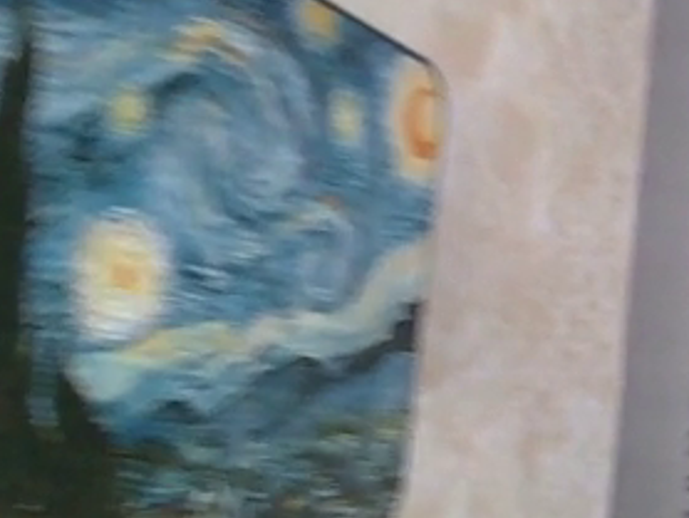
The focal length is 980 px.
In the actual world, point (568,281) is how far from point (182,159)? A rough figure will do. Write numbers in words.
Seventeen inches.
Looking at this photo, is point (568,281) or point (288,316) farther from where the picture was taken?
Point (568,281).
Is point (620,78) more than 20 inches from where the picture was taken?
Yes.
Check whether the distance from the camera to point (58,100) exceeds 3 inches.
Yes.
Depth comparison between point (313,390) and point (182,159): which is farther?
Point (313,390).
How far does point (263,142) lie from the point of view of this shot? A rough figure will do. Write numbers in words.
Eight inches.
